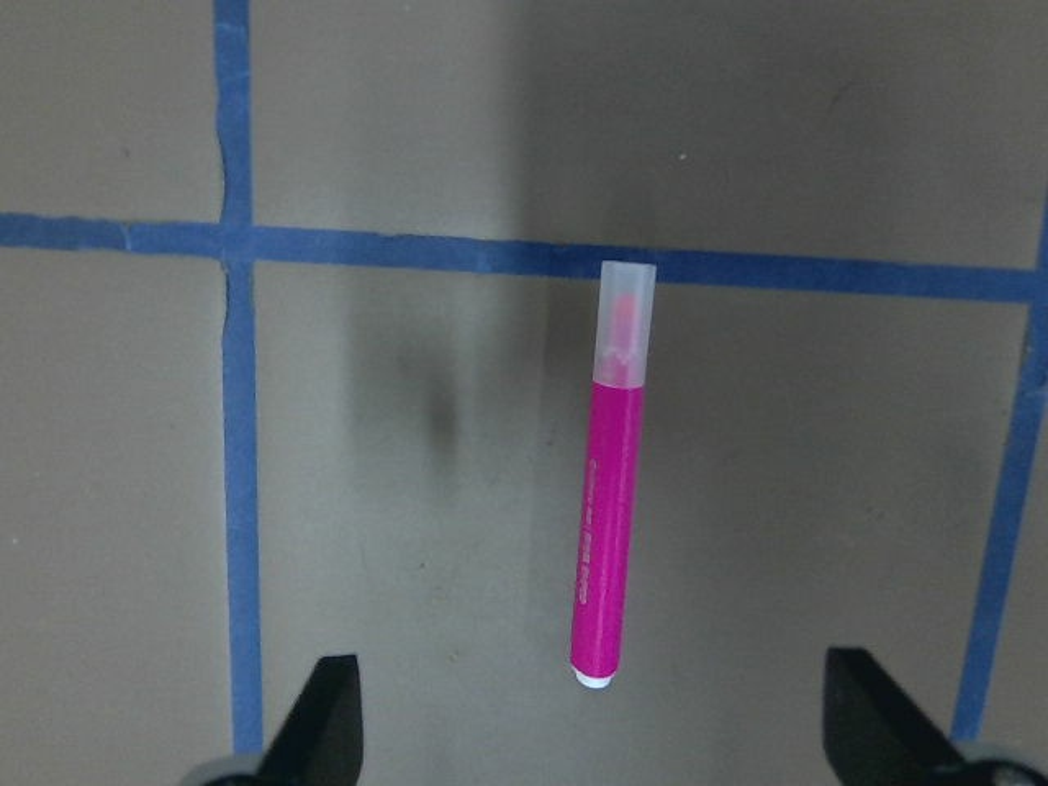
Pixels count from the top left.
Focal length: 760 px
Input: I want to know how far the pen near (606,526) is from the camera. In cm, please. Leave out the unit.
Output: 21.8
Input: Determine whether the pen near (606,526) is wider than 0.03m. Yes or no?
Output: no
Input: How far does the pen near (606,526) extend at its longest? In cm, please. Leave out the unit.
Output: 13.0
